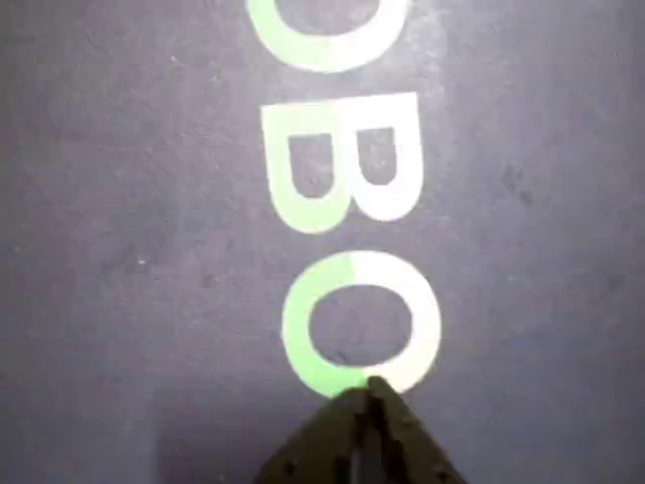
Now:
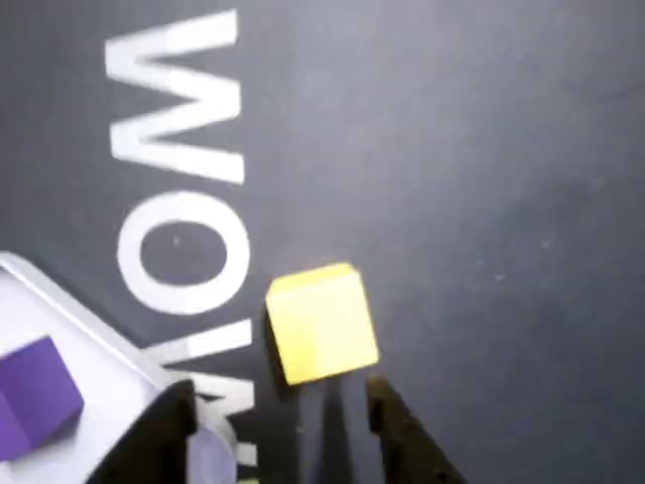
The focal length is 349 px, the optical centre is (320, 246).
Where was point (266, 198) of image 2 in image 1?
out of view
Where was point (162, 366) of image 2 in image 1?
out of view
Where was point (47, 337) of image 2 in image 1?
out of view
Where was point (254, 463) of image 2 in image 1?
out of view
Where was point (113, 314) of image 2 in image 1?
out of view
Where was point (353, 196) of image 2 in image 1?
out of view
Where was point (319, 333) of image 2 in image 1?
out of view
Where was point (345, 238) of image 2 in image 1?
out of view
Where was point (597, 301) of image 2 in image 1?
out of view
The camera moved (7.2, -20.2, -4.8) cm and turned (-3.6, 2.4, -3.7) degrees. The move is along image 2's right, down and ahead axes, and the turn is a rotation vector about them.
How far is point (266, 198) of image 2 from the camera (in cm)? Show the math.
In image 1: out of view, so can't triangulate
Depth by eye ≈ 12.1 cm
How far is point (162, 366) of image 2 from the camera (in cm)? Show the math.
In image 1: out of view, so can't triangulate
Depth by eye ≈ 12.7 cm
